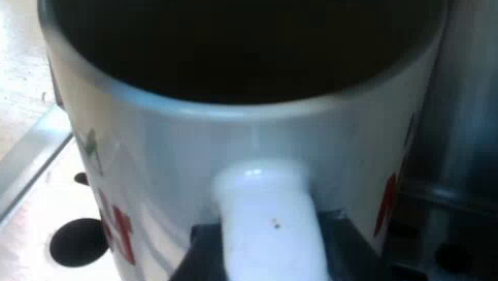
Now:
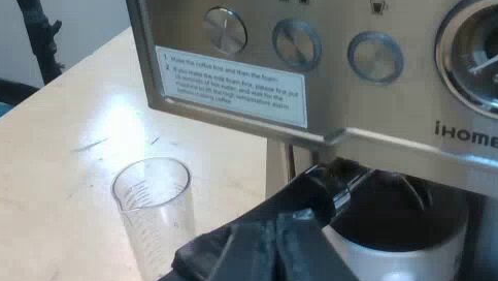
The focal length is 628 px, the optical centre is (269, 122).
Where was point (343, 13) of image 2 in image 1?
out of view
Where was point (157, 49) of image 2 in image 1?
out of view
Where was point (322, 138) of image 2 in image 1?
out of view
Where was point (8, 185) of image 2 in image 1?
out of view
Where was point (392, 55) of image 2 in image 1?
out of view
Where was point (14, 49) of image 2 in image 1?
out of view
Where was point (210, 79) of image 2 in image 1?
out of view
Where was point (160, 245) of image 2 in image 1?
out of view
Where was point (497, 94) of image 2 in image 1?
out of view
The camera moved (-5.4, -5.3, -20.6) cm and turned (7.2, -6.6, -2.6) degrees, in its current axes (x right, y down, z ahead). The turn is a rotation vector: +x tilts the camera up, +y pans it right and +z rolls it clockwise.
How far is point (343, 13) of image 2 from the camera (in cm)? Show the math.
Match in image 1: out of view, so can't triangulate
Estimated depth ≈ 21.6 cm
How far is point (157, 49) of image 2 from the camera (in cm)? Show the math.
Match in image 1: out of view, so can't triangulate
Estimated depth ≈ 26.6 cm
